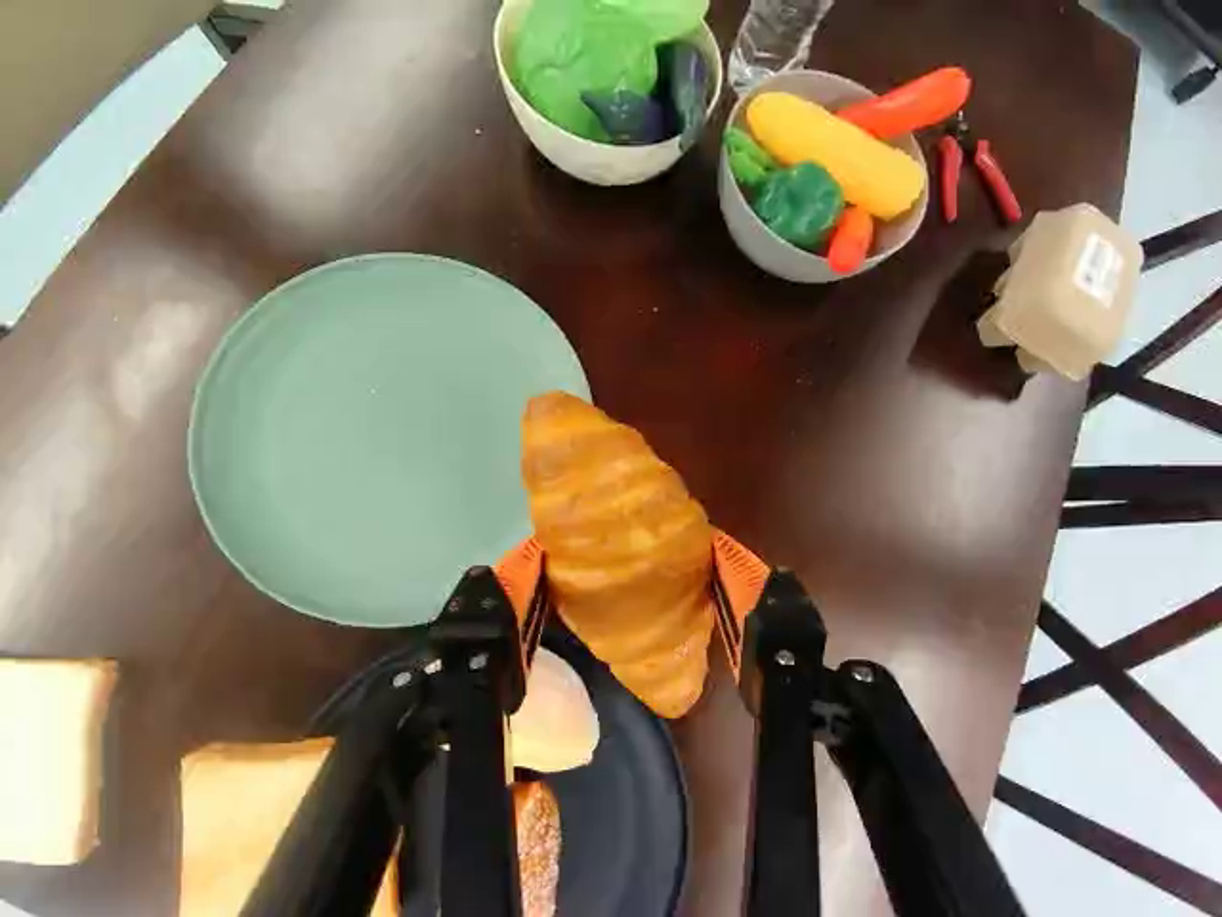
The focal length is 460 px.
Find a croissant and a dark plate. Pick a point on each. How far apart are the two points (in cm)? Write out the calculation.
Croissant: pixel (617, 553), depth ~ 15.7 cm
Dark plate: pixel (640, 824), depth ~ 30.3 cm
Gap across the image ~ 20.9 cm
Depth gap = 30.3 - 15.7 = 14.6 cm
Straight-line distance = sqrt(gap across the image**2 + depth gap**2) = sqrt(20.9**2 + 14.6**2) = 25.5 cm
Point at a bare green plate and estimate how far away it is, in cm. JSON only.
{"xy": [363, 438], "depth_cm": 32.3}
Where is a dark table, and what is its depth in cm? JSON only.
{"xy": [764, 375], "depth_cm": 38.0}
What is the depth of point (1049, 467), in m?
0.407
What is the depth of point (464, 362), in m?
0.349
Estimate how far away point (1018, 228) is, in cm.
45.0
